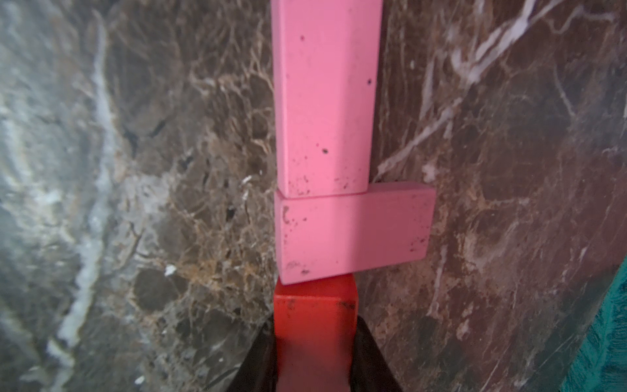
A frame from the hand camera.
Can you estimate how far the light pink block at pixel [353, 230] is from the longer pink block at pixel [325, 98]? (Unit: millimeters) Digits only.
42

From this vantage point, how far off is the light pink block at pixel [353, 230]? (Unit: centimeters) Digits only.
7.9

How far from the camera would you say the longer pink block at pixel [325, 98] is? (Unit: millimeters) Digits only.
64

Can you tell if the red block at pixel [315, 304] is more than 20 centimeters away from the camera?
No

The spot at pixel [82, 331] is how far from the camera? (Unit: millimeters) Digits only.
75

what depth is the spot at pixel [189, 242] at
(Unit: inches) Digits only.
3.0

